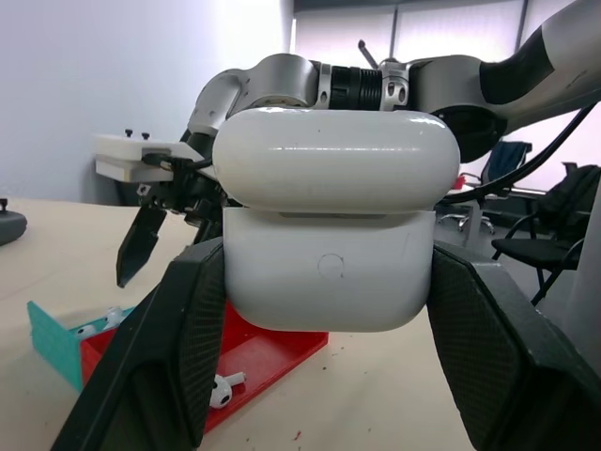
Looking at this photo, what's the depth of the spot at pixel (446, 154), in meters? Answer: Its depth is about 0.08 m.
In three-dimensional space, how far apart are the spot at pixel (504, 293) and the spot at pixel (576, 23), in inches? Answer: It comes to 10 in.
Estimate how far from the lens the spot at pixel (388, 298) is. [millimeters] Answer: That's 84 mm.
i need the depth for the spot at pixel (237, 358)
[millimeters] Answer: Estimated at 251 mm.
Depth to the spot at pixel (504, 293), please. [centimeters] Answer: Roughly 7 cm from the viewpoint.
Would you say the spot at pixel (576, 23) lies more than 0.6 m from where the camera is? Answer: nope
